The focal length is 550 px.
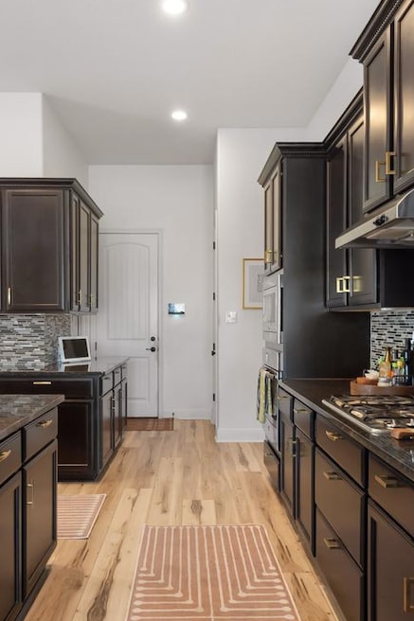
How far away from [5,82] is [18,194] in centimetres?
96

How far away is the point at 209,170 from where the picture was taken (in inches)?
278

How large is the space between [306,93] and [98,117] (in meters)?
2.01

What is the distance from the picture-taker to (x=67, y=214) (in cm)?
465

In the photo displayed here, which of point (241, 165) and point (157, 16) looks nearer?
point (157, 16)

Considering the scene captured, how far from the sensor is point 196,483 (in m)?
4.29

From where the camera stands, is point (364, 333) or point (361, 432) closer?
point (361, 432)

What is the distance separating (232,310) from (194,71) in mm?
2327

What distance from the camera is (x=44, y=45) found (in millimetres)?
4067

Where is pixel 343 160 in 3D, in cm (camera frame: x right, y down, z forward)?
(86, -94, 352)

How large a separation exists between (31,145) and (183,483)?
3202mm

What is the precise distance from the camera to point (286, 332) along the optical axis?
384 centimetres

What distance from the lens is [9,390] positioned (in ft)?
14.0

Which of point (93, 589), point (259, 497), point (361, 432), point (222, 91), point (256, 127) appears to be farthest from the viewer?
point (256, 127)

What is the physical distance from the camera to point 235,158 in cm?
580

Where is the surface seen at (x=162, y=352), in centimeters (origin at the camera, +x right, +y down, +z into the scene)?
(-57, 54, 694)

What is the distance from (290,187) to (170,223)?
3288mm

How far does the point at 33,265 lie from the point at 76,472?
1.74 metres

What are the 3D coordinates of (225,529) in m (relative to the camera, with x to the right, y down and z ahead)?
(0.12, 1.35, 3.30)

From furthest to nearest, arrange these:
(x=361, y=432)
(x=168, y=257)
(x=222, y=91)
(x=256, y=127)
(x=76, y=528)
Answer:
(x=168, y=257) → (x=256, y=127) → (x=222, y=91) → (x=76, y=528) → (x=361, y=432)

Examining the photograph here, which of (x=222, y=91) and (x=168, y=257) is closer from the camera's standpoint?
(x=222, y=91)

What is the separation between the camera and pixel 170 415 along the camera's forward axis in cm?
694

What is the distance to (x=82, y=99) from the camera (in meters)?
5.04
